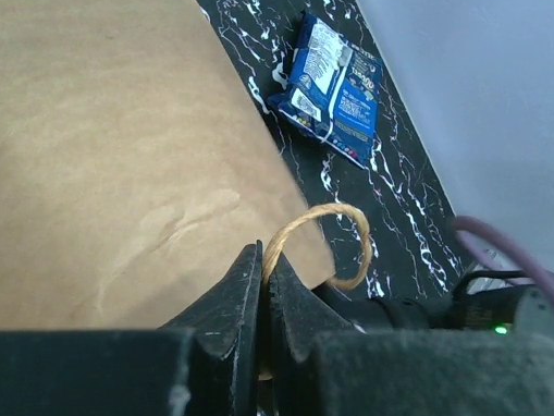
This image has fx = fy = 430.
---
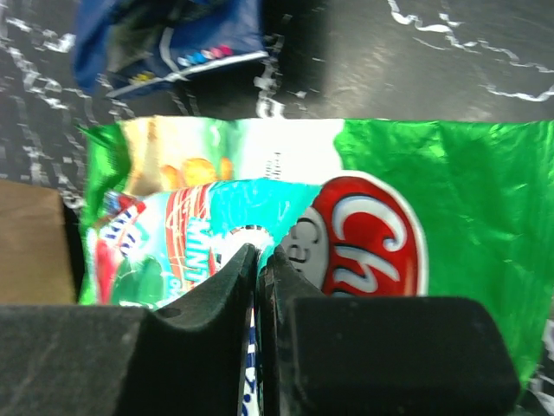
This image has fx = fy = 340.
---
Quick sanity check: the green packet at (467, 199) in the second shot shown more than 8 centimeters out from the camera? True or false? true
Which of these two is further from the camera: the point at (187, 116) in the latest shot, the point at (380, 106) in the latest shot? The point at (187, 116) in the latest shot is further.
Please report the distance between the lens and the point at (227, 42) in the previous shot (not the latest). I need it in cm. It's 53.1 centimeters away.
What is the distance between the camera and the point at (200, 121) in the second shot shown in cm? The point at (200, 121) in the second shot shown sits about 21.2 centimeters away.
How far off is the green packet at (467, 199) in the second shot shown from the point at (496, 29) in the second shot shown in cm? 8.1 centimeters
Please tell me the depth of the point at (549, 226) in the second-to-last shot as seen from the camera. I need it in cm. About 69.9 centimeters from the camera.
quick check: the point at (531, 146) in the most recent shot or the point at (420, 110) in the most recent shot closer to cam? Going with the point at (531, 146) in the most recent shot.
